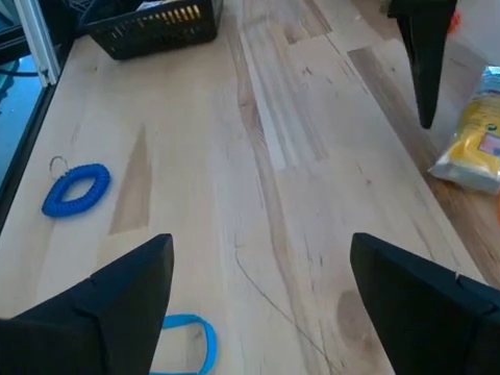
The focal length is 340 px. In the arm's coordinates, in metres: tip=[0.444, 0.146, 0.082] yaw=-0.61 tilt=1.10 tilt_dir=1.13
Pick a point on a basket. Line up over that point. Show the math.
Basket: pixel (133, 32)
Spot straight below the gripper: (312, 328)
Offset right in the picture ~ -0.139 m
Offset up in the picture ~ 0.303 m
Picture right, in the arm's axes = (cos(yaw), sin(yaw)) = (cos(-0.61), sin(-0.61)) = (0.820, -0.573)
Picture up, in the arm's axes = (-sin(yaw), cos(yaw)) = (0.573, 0.820)
Move = offset right * picture right + offset up * picture up = -0.139 * (0.820, -0.573) + 0.303 * (0.573, 0.820) = (0.060, 0.328) m
Goal = tip + move = (0.444, 0.146) + (0.060, 0.328) = (0.504, 0.474) m
Distance to move = sqrt(0.060**2 + 0.328**2) = 0.333 m
Lined up already (within 0.02 m)? 0.333 >= 0.02, so no
